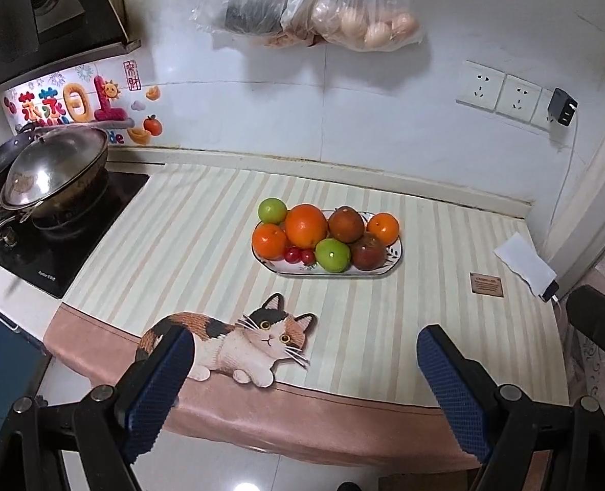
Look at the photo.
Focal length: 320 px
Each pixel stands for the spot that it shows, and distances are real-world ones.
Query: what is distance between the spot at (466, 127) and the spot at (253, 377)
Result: 61.4 centimeters
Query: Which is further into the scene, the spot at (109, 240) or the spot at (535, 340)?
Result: The spot at (109, 240)
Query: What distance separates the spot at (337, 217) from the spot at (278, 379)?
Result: 27.1 centimeters
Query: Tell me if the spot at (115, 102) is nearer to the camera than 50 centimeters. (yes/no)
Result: No
